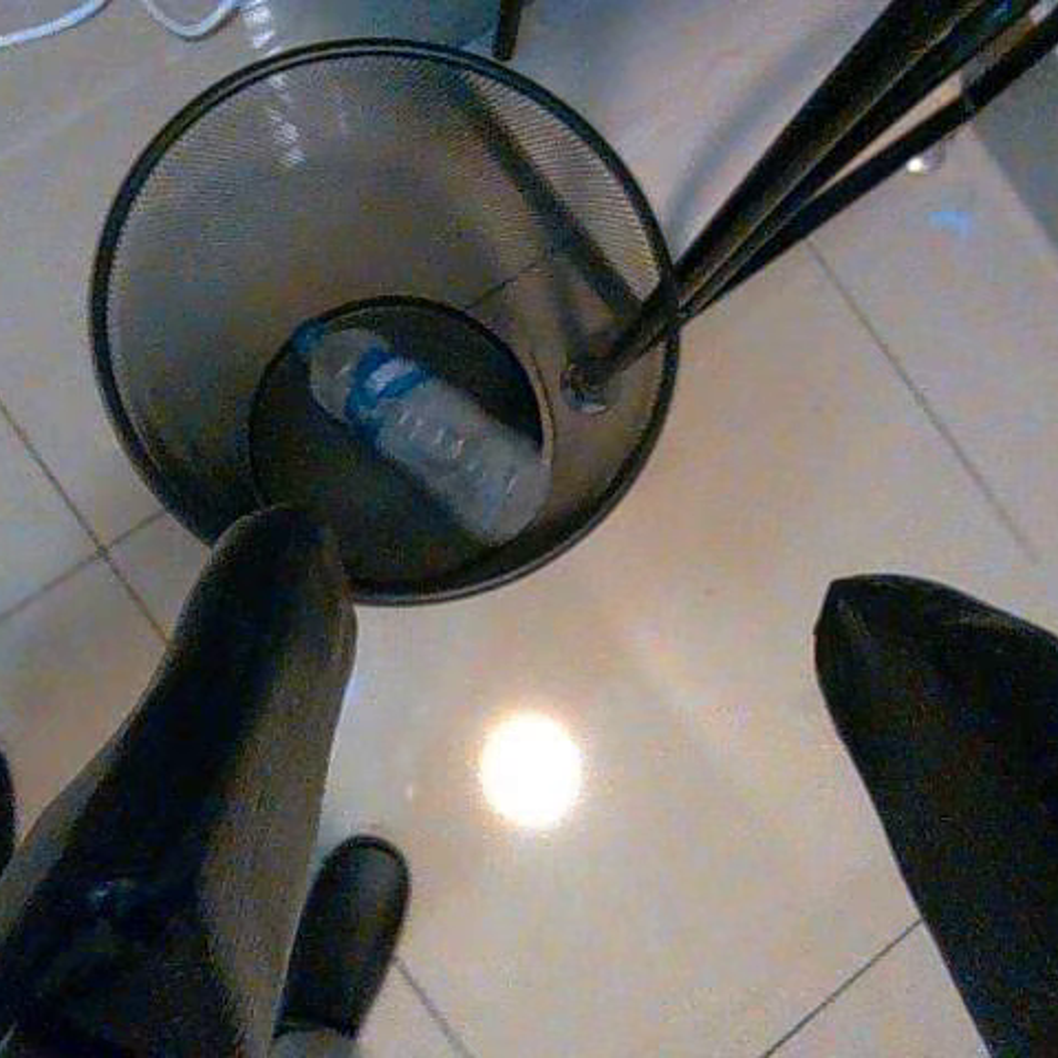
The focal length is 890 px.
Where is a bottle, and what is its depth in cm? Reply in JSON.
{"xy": [477, 463], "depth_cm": 54.5}
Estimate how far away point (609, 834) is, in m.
0.62
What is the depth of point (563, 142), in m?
0.43
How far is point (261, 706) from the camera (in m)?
0.07
